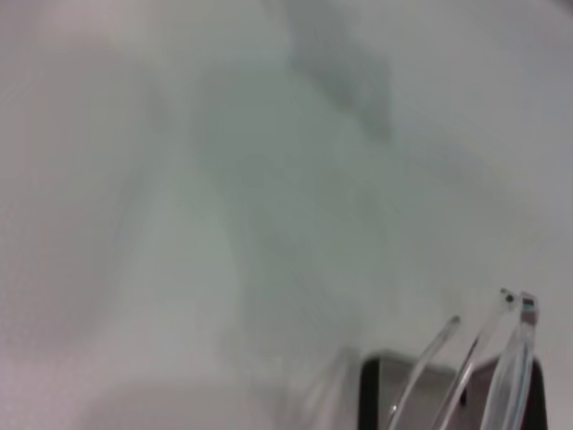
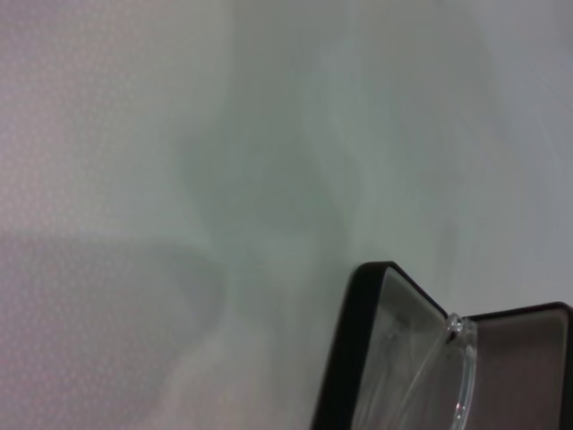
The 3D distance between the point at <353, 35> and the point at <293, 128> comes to 61 millimetres.
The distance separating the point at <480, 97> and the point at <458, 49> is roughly 40 millimetres.
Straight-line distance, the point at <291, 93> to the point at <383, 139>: 66 millimetres.
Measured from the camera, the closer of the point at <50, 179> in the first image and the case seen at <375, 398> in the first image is the point at <50, 179> in the first image.
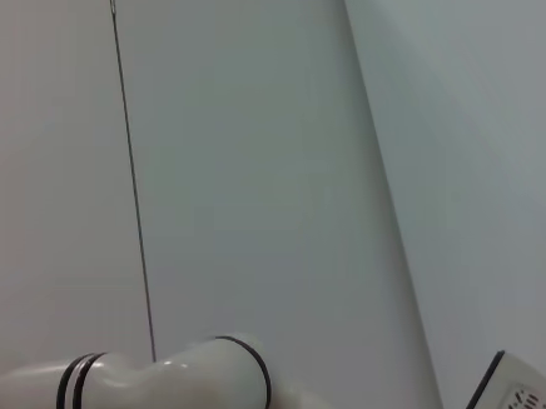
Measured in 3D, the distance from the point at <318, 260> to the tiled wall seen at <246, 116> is 237 millimetres.
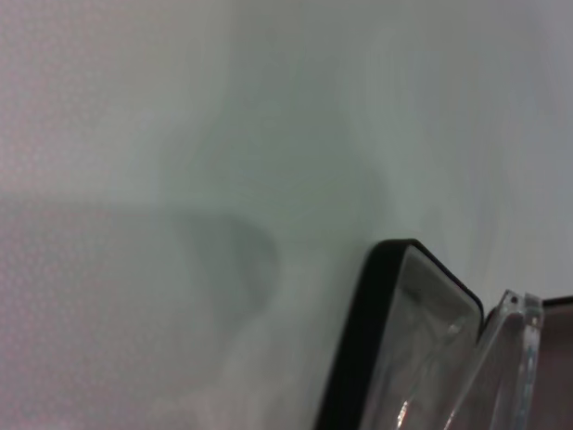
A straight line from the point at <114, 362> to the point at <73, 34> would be 71 millimetres long.
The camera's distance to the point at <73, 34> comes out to 119 millimetres.
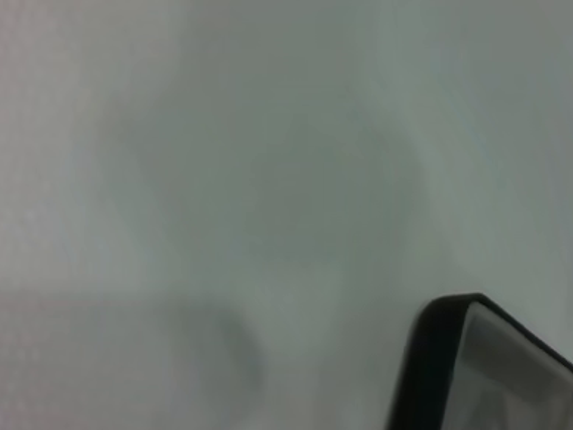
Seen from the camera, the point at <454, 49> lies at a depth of 244 millimetres.
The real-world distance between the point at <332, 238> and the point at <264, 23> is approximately 49 millimetres.
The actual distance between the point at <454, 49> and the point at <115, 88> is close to 111 millimetres.
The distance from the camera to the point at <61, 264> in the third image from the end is 971 millimetres.
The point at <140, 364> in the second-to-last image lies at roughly 130 millimetres from the camera.
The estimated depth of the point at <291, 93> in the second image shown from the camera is 192 millimetres.
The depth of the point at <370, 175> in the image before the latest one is 197 millimetres.
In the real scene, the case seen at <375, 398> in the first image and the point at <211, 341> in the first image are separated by 94 millimetres, point to point.
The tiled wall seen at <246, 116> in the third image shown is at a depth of 1115 millimetres.
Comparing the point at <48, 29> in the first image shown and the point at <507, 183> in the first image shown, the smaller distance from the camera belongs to the point at <48, 29> in the first image shown.
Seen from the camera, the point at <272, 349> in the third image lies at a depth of 1022 millimetres.
